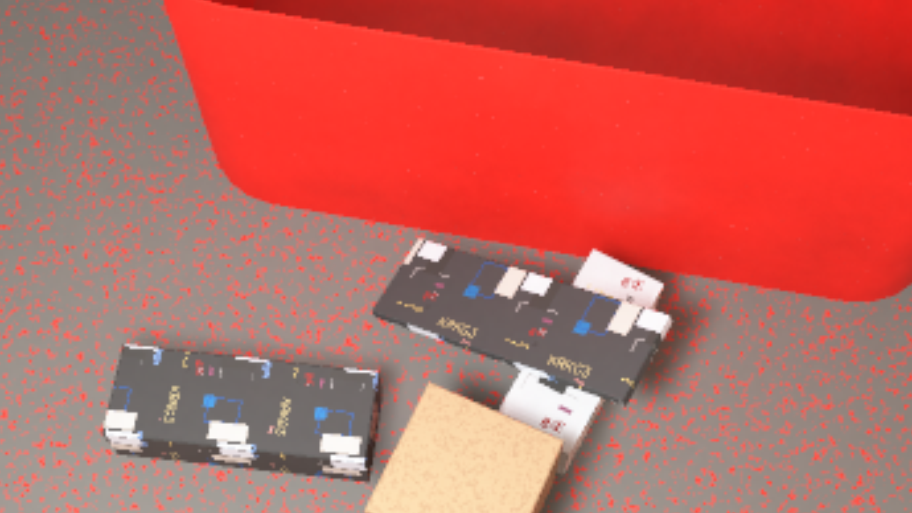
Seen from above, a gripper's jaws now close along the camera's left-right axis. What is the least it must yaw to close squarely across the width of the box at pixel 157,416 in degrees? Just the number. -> 83
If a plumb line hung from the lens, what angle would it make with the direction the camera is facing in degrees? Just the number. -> 26
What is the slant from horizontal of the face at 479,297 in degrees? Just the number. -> 22
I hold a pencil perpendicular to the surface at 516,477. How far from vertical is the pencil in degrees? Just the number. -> 0
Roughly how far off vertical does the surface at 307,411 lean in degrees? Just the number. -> 90
